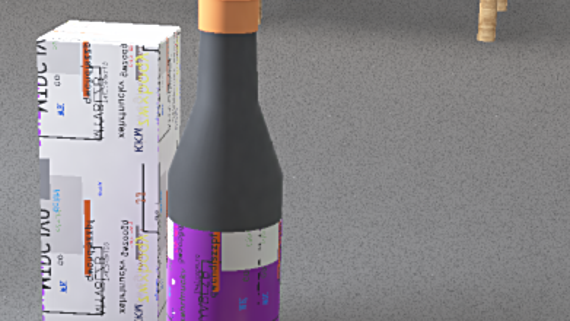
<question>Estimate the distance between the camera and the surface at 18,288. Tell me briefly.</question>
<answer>35.7 in from the camera.</answer>
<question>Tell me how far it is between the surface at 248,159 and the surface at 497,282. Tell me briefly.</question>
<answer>They're about 13.4 in apart.</answer>
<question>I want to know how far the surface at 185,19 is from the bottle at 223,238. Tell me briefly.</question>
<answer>I'd say 59.0 in.</answer>
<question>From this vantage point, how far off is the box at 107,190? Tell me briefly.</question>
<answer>It's roughly 29.7 in from the lens.</answer>
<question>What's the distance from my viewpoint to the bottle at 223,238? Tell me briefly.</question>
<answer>Around 26.1 in.</answer>
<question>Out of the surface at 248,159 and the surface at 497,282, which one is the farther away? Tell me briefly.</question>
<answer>I think the surface at 497,282.</answer>
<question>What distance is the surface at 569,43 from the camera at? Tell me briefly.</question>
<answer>80.8 in or so.</answer>
